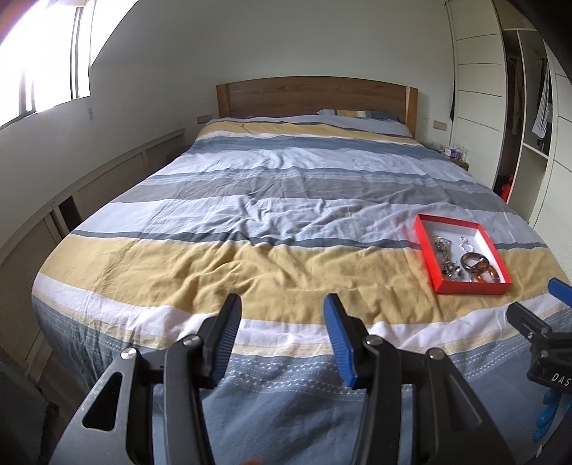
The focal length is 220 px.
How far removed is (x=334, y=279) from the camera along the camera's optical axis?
34.6cm

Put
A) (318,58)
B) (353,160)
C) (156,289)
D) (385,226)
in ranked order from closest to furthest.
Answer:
(156,289) < (385,226) < (353,160) < (318,58)

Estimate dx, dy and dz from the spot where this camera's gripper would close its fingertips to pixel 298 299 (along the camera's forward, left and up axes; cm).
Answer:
(17.7, -2.2, -5.0)

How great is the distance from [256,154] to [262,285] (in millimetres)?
812

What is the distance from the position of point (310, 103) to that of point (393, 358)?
2.040 metres

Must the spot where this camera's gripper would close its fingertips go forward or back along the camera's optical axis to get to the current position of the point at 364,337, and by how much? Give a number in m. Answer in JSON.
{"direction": "back", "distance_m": 0.051}

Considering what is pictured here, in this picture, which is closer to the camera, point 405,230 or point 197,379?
point 197,379

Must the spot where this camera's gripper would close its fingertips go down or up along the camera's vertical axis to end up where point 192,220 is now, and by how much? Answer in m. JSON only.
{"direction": "up", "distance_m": 0.084}

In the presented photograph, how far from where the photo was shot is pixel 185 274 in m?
0.375

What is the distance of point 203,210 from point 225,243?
0.170 meters

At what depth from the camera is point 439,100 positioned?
1424mm

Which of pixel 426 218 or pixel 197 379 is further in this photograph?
pixel 426 218

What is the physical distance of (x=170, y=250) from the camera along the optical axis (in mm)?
423

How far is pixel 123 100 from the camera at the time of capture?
1.039m

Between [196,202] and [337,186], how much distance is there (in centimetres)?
42.4

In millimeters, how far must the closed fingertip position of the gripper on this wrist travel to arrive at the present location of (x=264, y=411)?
130

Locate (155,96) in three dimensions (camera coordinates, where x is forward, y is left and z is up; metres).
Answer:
(1.380, 1.122, 1.267)

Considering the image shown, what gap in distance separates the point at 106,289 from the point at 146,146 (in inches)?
64.24

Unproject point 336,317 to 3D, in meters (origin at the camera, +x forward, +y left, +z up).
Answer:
(0.096, -0.025, -0.035)

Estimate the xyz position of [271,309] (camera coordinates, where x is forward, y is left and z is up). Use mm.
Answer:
(308, 18, -99)

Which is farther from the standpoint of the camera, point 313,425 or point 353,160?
point 353,160

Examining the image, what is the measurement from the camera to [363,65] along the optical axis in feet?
4.621

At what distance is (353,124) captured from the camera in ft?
4.871

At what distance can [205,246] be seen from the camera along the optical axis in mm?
430

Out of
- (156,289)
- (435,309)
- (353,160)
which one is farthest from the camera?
(353,160)

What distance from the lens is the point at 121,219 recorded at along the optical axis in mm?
537

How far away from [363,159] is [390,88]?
130.7 centimetres
